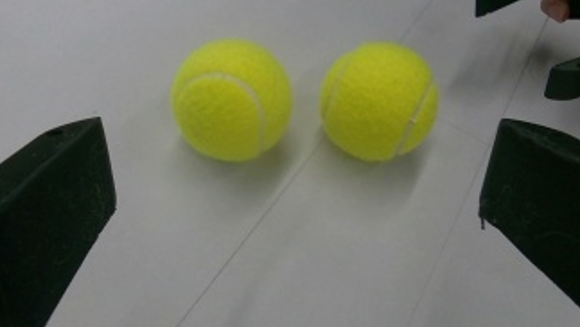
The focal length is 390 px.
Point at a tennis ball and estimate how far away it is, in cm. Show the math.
Position in the image: (232, 88)
Edges: (171, 100), (291, 100)
Size in the image = 291 - 171 = 120 px
Physical size ≈ 6.3 cm
Depth = focal length × physical size / size in the image = 390 × 6.3 / 120 = 20.5 cm
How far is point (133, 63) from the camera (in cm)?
26.9
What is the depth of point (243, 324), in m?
0.185
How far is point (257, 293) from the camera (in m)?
0.194
